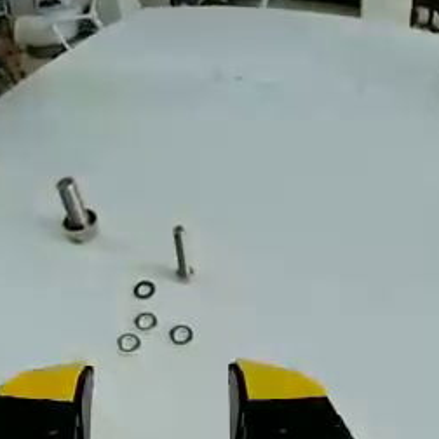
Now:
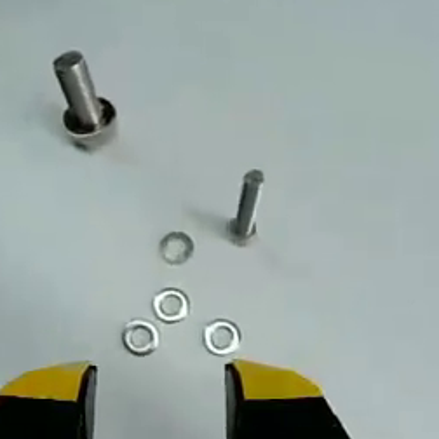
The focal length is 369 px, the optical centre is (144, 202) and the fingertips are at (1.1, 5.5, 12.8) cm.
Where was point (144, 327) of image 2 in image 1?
[130, 335]
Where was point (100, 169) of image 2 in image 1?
[89, 254]
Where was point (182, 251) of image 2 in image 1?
[148, 291]
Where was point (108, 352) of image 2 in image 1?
[104, 356]
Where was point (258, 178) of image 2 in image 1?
[182, 230]
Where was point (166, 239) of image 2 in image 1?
[137, 286]
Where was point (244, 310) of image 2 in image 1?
[194, 317]
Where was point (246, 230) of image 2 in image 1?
[186, 272]
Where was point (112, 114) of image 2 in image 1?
[94, 218]
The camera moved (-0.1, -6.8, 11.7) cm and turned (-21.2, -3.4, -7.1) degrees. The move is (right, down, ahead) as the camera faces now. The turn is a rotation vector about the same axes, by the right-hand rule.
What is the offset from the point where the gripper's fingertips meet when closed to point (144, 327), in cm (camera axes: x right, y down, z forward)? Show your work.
Match in image 1: (130, 335)
Lens distortion: small
With the camera's turn undone = (130, 335) rotated by (21.2, 3.4, 7.1) degrees = (145, 192)
Parallax in y = 192 - 327 = -135 px
Pixels from centre = 192 - 202 = -10 px
Depth = (focal length * move down - pixels from centre * move ahead) / parallax = (369 * (-6.8) - (-10) * 11.7) / (-135) = (-2509.2 - (-117)) / (-135) = -2392.2 / (-135) = 17.7 cm
Right of the camera: about 0.0 cm
Down from the camera: about 6.3 cm
Offset = (right, down, depth) - fingertips = (0.0, 6.3, 17.7) - (1.1, 5.5, 12.8) = (-1.1, 0.8, 4.9) cm
Between the fingers? no
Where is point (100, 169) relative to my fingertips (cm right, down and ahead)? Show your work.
Match in image 1: (89, 254)
Lens distortion: small
With the camera's turn undone = (89, 254) rotated by (21.2, 3.4, 7.1) degrees = (113, 110)
Parallax in y = 110 - 169 = -59 px
Pixels from centre = 110 - 202 = -92 px
Depth = (focal length * move down - pixels from centre * move ahead) / parallax = (369 * (-6.8) - (-92) * 11.7) / (-59) = (-2509.2 - (-1076.4)) / (-59) = -1432.8 / (-59) = 24.3 cm
Right of the camera = (x - centre x) * depth / focal length = (100 - 144) * 24.3 / 369 = -2.9 cm
Down from the camera = (y - centre y) * depth / focal length = (169 - 202) * 24.3 / 369 = -2.2 cm
Offset = (right, down, depth) - fingertips = (-2.9, -2.2, 24.3) - (1.1, 5.5, 12.8) = (-4.0, -7.7, 11.5) cm
Between the fingers? no
